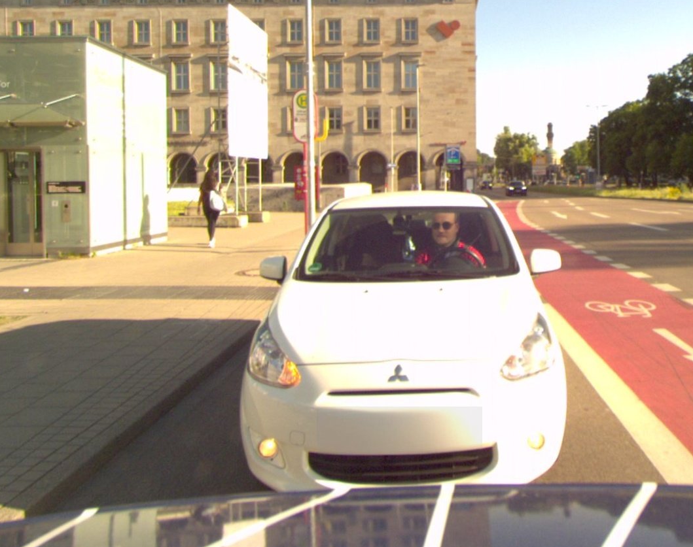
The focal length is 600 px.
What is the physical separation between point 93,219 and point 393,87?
45.5m

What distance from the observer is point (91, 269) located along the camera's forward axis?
38.8 feet

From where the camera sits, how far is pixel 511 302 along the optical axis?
3422 millimetres

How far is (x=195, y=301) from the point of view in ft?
27.8

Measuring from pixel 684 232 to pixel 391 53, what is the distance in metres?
43.4

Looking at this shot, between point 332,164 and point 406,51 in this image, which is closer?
point 406,51

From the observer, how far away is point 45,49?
11927 millimetres

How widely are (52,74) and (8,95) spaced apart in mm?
906

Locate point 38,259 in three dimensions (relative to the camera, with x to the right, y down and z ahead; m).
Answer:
(-5.87, -0.41, 13.11)

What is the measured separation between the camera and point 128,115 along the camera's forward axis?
534 inches

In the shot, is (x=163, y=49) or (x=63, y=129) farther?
(x=163, y=49)

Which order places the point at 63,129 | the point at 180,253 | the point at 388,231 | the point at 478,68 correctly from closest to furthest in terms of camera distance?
the point at 388,231 < the point at 63,129 < the point at 180,253 < the point at 478,68

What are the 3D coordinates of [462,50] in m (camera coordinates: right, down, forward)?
(11.05, -20.81, 52.38)

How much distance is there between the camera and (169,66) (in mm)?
57049

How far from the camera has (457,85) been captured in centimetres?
5301

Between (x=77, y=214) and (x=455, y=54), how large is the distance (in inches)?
1855

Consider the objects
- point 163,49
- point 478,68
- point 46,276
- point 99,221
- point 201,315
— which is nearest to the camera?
point 201,315

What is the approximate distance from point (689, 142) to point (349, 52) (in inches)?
1777

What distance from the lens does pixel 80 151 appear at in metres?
12.2

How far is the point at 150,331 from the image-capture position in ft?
23.2

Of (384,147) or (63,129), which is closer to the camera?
(63,129)

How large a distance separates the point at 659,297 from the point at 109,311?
7108 mm

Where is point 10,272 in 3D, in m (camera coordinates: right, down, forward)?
(-5.66, -0.13, 11.71)
